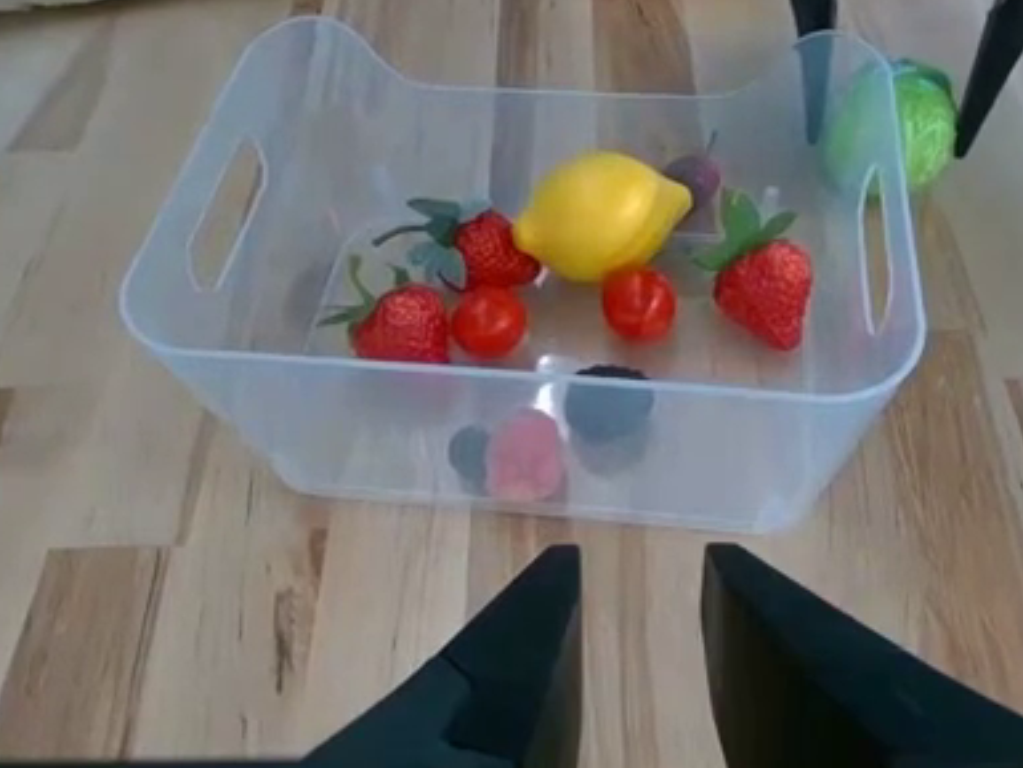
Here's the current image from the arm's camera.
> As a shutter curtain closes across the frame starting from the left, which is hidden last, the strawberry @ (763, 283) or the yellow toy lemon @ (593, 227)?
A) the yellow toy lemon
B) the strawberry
B) the strawberry
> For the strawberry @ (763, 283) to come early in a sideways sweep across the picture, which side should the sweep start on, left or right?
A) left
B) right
B) right
